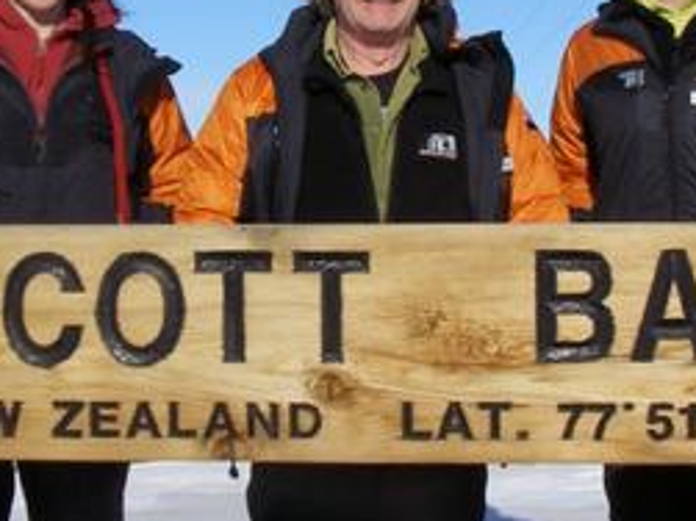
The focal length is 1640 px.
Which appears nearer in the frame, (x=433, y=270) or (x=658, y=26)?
(x=433, y=270)

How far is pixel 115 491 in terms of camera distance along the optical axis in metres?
3.94

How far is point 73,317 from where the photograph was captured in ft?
10.5

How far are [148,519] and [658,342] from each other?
15.6 ft

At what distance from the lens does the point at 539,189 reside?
3.64 metres

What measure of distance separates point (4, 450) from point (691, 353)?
1.34 meters

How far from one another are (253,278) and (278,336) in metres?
0.12

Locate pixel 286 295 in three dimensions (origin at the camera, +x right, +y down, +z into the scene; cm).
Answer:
(-12, 7, 317)

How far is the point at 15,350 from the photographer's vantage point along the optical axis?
10.5 feet

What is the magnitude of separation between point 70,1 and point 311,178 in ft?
2.98

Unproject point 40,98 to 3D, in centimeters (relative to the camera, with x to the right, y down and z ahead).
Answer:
(-73, -38, 388)

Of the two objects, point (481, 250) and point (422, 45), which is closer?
point (481, 250)

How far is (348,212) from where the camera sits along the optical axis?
3566 millimetres

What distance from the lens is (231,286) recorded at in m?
3.18

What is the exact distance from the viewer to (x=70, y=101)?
153 inches

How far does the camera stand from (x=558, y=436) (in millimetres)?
3142

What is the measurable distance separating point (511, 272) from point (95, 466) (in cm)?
127

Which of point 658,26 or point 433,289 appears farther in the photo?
point 658,26

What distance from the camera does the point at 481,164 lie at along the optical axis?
3.57 m

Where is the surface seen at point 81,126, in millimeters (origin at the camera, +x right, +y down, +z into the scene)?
(-628, -318, 3879)

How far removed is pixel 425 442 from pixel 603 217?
98 cm
